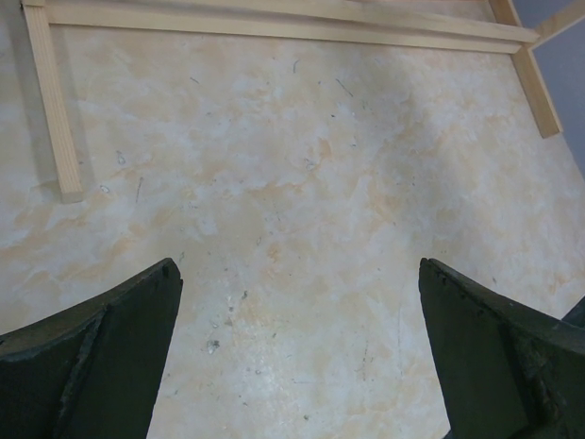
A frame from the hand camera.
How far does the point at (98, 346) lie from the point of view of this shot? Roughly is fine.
0.09 metres

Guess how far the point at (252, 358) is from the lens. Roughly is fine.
0.29 metres

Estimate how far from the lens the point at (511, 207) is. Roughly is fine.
0.48 metres

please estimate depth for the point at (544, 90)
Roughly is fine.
0.56 metres

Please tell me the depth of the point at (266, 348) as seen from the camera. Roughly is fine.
0.30 metres

